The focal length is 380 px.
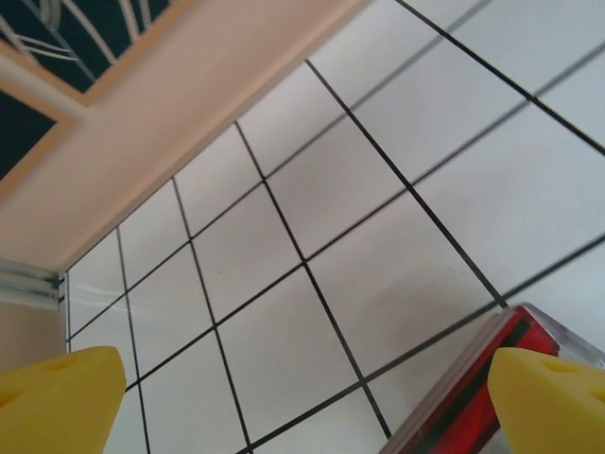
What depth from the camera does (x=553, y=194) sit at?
22.5 centimetres

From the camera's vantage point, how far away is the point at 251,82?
412 mm

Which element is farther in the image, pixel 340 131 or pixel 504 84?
pixel 340 131

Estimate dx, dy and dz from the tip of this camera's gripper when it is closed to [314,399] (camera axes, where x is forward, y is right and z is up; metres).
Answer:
(0.162, 0.008, -0.083)

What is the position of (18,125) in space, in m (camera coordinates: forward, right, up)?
(0.369, -0.282, 0.104)

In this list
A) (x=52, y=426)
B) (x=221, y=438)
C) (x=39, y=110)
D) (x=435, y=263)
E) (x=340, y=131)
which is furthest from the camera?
(x=39, y=110)

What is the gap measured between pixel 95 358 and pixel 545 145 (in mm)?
268

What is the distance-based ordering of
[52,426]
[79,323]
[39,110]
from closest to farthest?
[52,426]
[39,110]
[79,323]

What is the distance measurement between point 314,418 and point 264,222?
164 mm

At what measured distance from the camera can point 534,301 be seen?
21.1 centimetres

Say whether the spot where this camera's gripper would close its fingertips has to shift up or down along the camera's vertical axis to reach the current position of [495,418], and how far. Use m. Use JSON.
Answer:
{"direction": "down", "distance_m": 0.042}

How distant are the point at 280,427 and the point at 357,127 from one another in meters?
0.243

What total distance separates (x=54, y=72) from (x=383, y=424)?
406 mm

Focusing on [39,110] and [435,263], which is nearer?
[435,263]

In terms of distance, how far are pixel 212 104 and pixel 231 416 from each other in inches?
12.66

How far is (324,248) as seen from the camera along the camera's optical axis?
29.5 cm

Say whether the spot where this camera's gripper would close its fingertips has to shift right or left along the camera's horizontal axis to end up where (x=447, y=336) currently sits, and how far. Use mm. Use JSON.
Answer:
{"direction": "right", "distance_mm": 88}

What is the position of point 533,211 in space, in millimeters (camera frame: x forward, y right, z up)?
(227, 143, 11)

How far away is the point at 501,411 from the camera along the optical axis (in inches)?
3.59

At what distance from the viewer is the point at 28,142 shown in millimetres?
385

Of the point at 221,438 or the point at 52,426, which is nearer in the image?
the point at 52,426

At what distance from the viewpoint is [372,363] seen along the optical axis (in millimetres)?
244

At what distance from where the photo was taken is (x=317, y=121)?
34.8 cm

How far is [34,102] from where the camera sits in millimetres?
360

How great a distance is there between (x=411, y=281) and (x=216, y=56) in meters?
0.303

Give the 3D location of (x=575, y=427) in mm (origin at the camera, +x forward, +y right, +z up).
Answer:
(66, 49, -35)

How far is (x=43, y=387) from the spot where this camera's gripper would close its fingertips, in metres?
0.056
